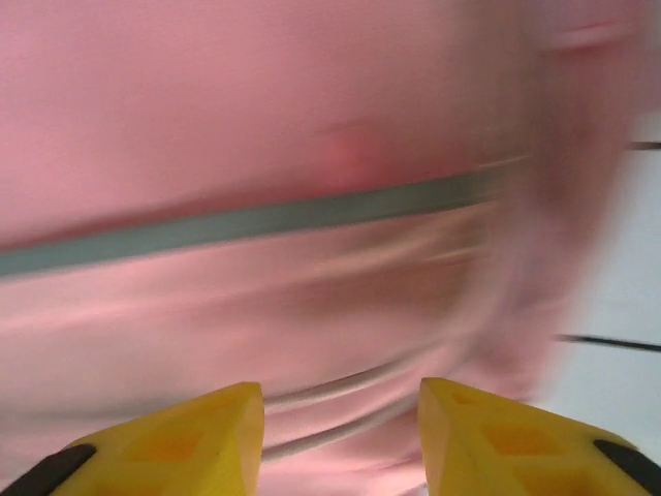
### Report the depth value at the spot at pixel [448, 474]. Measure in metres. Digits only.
0.070

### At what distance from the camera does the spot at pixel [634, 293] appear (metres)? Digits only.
0.204

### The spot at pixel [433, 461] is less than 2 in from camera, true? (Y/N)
N

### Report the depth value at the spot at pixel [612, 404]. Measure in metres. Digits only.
0.214

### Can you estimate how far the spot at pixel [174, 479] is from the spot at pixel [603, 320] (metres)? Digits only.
0.223

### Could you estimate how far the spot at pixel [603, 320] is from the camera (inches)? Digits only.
8.2

